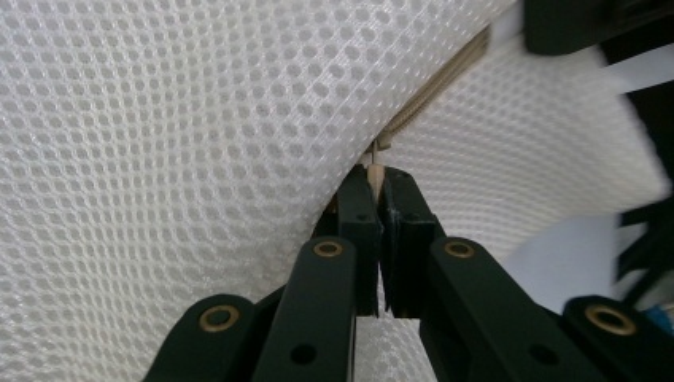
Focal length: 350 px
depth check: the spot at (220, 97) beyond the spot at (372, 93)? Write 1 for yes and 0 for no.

1

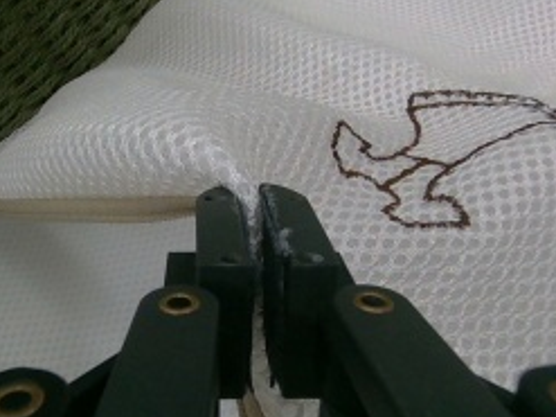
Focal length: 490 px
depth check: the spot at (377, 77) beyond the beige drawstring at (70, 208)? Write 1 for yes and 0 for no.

1

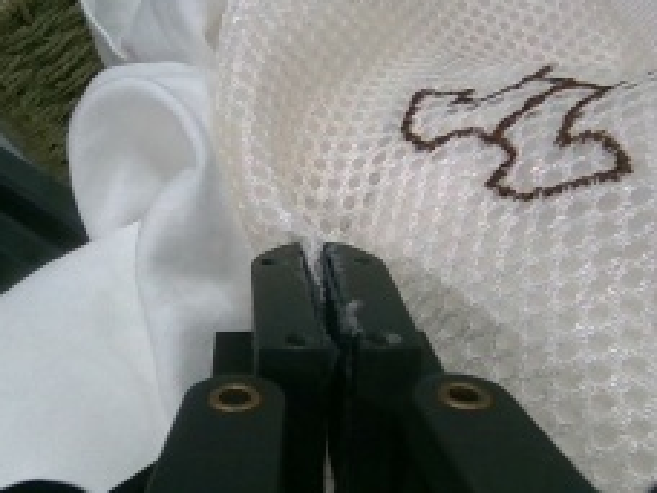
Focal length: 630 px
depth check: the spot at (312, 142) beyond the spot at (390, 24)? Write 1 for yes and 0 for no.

0

